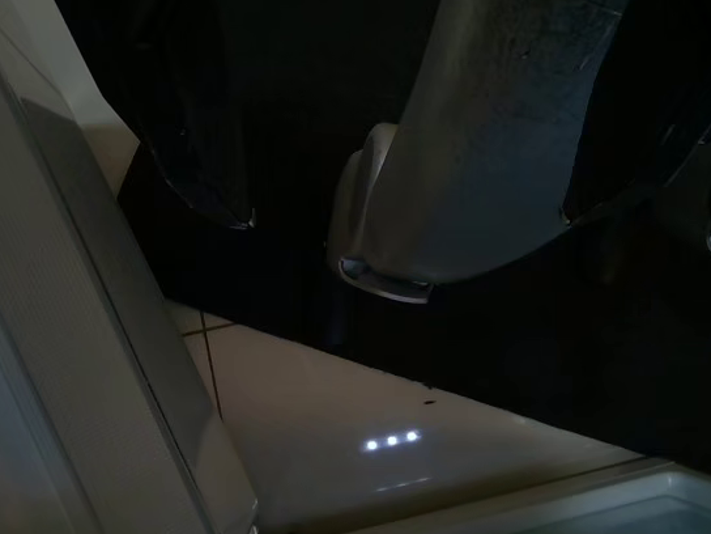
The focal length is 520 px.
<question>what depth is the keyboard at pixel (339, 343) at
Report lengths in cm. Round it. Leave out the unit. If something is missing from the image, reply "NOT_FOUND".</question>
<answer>NOT_FOUND</answer>
